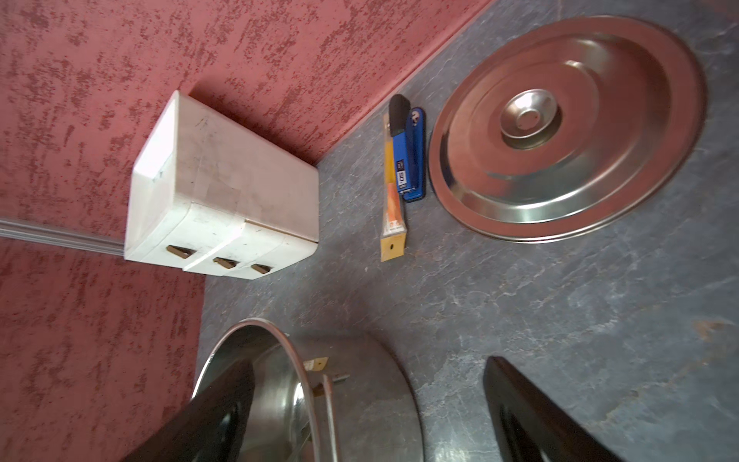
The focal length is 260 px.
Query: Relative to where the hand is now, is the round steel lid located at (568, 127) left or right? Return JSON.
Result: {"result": "right"}
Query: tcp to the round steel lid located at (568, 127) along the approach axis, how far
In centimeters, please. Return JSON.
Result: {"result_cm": 23.0}
